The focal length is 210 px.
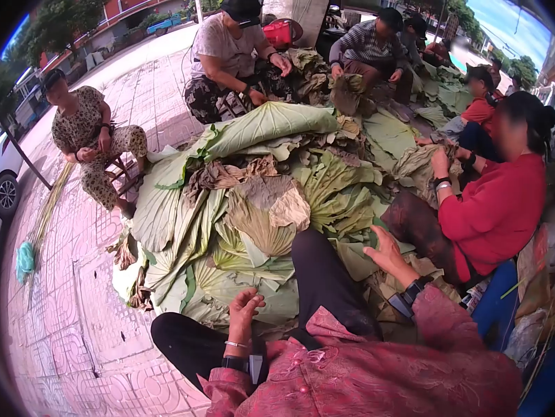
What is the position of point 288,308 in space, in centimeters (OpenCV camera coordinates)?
(3.6, 36.8, 72.2)

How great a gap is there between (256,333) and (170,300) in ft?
1.237

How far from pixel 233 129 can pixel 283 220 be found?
399mm

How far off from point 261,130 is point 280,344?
0.653 m

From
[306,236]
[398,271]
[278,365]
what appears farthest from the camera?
[306,236]

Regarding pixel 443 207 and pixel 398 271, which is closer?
pixel 398 271

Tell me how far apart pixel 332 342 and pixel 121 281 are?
102.0 centimetres

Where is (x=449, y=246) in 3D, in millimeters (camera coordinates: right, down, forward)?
(597, 126, 551)

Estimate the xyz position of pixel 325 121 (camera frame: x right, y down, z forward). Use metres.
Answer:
(0.170, -0.315, 0.713)

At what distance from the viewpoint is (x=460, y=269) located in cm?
52.6

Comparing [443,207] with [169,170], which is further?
[169,170]

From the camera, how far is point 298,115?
71.8cm

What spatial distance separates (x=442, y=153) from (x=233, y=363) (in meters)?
0.909

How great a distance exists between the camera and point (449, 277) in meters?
0.560

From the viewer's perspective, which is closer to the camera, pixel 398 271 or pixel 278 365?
pixel 278 365

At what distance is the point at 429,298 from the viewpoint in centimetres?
32.2

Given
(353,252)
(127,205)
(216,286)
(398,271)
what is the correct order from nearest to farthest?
1. (398,271)
2. (353,252)
3. (216,286)
4. (127,205)

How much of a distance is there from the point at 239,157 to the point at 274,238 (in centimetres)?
36.0

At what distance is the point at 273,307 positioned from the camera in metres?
0.691

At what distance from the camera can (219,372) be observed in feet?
1.055

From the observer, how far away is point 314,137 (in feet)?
2.545

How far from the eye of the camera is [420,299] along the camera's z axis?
0.334m

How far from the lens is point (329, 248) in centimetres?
46.8
